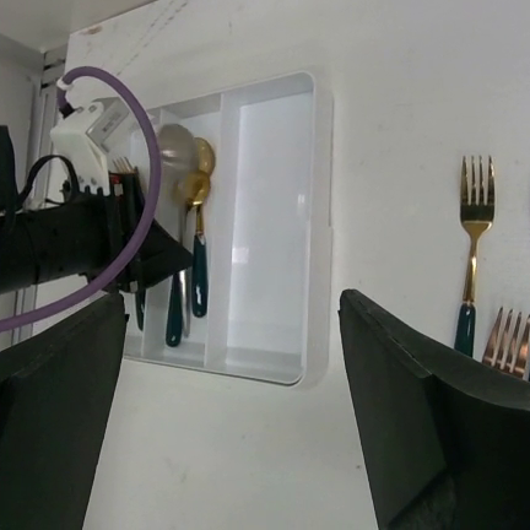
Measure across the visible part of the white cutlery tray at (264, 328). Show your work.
Real size ≈ 27.3 cm
Edges: (226, 373), (233, 88)
Apparent size = √((233 - 226)² + (373 - 88)²) = 285 px
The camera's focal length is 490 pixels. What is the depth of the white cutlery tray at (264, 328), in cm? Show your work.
Distance = focal length × real size / apparent size = 490 × 27.3 / 285 = 46.9 cm
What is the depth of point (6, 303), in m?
0.765
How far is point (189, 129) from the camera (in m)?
0.526
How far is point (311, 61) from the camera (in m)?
0.458
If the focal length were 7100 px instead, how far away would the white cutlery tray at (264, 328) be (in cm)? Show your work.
Distance = focal length × real size / apparent size = 7100 × 27.3 / 285 = 680.1 cm
